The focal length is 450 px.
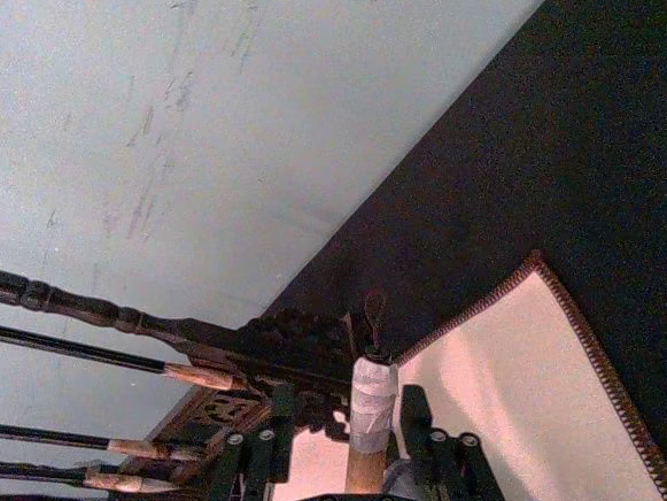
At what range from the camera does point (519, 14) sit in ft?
0.967

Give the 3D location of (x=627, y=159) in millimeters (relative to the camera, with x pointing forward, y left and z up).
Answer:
(207, -134, 42)

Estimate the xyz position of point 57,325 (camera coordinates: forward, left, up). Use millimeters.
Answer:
(483, 299, -82)

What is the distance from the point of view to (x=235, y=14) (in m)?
0.273

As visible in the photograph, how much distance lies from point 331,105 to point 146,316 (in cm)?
19.5

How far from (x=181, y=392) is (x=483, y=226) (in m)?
0.515

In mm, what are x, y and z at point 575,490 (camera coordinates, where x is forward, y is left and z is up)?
(177, -96, -95)

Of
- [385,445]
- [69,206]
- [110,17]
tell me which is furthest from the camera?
[69,206]

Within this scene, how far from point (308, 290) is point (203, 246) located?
0.344ft

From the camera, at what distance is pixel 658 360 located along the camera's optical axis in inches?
6.73

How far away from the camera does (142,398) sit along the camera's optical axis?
631 millimetres

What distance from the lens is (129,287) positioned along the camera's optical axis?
449 millimetres

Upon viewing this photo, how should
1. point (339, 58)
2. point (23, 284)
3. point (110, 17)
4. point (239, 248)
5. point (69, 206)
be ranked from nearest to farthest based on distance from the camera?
point (23, 284), point (110, 17), point (339, 58), point (69, 206), point (239, 248)

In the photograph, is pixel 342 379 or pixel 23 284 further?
pixel 342 379

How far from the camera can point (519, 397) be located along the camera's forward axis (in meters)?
0.210

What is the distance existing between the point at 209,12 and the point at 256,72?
0.150ft

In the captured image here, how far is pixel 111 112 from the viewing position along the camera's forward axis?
30.9 cm

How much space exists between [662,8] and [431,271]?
175mm

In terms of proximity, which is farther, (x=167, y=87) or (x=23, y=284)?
(x=167, y=87)

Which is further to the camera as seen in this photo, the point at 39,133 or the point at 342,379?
the point at 39,133

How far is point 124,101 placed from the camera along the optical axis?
30.6 cm

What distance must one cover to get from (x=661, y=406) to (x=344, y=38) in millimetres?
258

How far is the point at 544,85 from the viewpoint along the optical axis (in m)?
0.261
